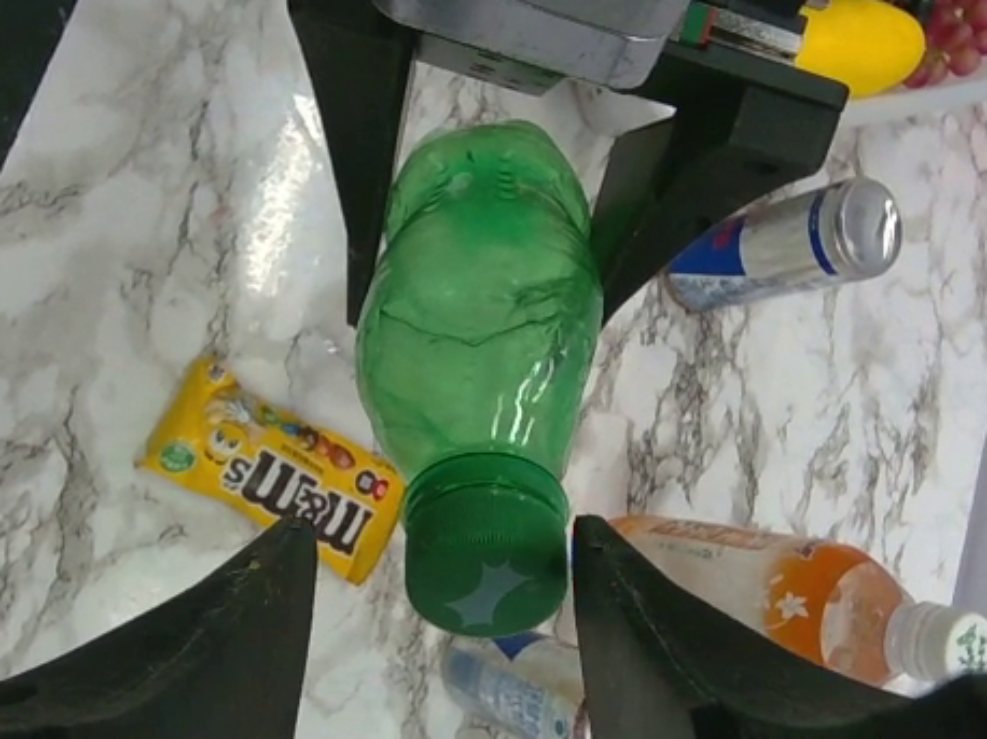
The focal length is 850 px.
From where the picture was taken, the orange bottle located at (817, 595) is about 13.8 inches away.
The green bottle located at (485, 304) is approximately 2.0 inches in width.
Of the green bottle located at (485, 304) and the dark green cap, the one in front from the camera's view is the dark green cap.
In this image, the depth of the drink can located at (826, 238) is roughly 16.7 inches.
